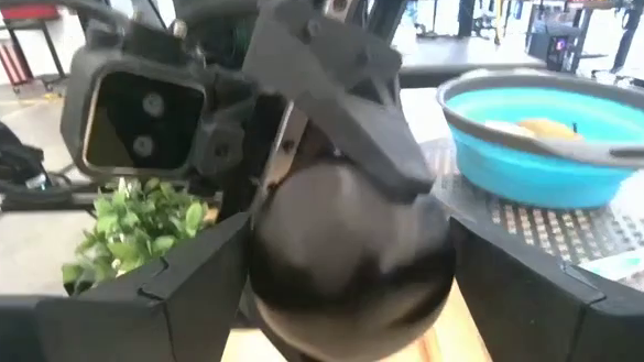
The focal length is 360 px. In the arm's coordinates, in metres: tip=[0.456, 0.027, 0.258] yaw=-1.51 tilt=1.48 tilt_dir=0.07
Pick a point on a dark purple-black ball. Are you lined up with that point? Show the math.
Dark purple-black ball: pixel (350, 254)
Where the gripper would land if lowered vertically: (358, 227)
Offset right in the picture ≈ -0.004 m
Offset up in the picture ≈ -0.028 m
Picture right, in the arm's axes = (cos(yaw), sin(yaw)) = (cos(-1.51), sin(-1.51)) = (0.061, -0.998)
Picture up, in the arm's axes = (-sin(yaw), cos(yaw)) = (0.998, 0.061)
Move = offset right × picture right + offset up × picture up = -0.004 × (0.061, -0.998) + (-0.028) × (0.998, 0.061) = (-0.028, 0.002) m
New position = tip + move = (0.456, 0.027) + (-0.028, 0.002) = (0.428, 0.029) m
Distance to move = √((-0.028)² + 0.002²) = 0.028 m
Lined up (within 0.02 m)? 0.028 ≥ 0.02, so no
